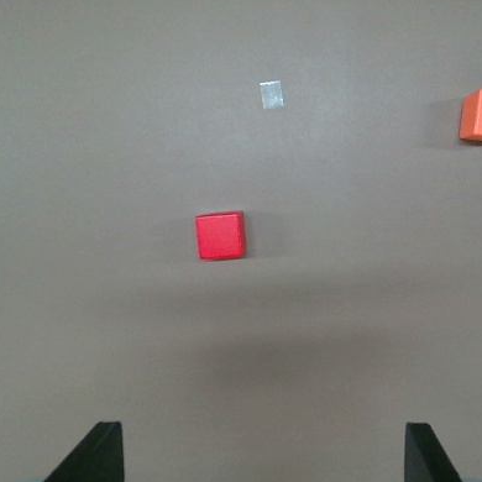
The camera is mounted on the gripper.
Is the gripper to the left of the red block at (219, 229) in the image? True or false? False.
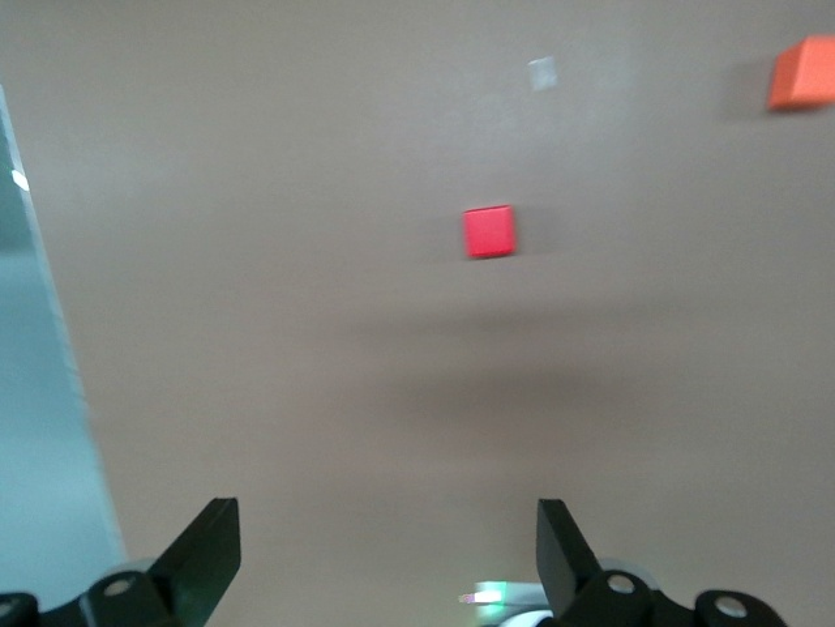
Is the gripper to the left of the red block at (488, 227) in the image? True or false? True.
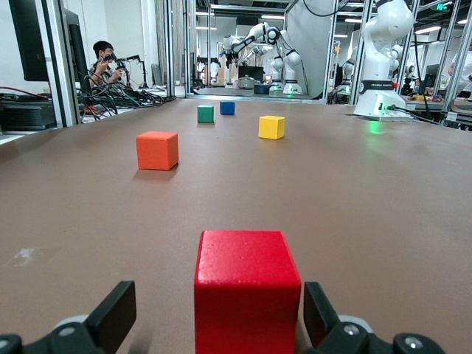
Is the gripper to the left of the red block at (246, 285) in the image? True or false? True.
